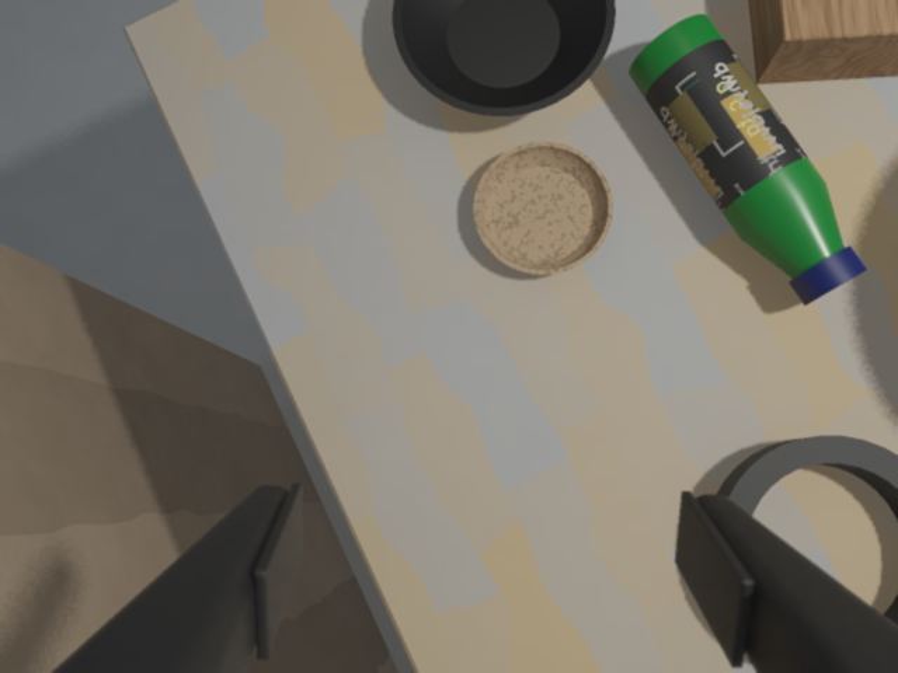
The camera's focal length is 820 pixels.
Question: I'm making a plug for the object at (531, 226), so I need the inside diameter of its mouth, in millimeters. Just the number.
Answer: 62

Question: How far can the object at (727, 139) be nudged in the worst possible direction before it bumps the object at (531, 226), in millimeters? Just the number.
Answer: 36

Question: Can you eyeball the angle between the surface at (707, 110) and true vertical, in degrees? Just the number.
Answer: 62

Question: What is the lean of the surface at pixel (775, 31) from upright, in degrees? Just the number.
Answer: 0

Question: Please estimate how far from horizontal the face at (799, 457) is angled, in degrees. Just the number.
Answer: 0

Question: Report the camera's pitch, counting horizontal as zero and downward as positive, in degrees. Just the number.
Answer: 79

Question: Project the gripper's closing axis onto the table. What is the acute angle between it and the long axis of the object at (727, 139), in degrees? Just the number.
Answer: 59

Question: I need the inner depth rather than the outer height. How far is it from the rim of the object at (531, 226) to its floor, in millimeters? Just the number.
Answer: 10

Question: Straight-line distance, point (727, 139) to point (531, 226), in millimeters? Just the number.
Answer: 97

